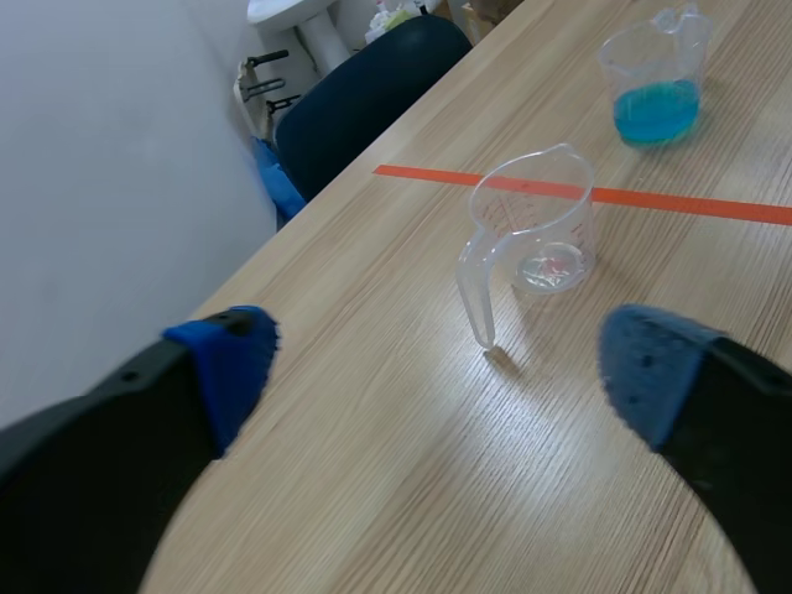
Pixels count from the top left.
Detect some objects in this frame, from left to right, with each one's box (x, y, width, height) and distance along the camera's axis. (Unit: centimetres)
1. dark blue chair: [275, 15, 196, 187], 81.0 cm
2. orange tape strip: [374, 165, 418, 61], 37.6 cm
3. clear plastic measuring cup: [457, 144, 138, 205], 42.6 cm
4. clear plastic measuring cup: [598, 2, 115, 140], 42.0 cm
5. blue liquid: [614, 80, 86, 62], 45.1 cm

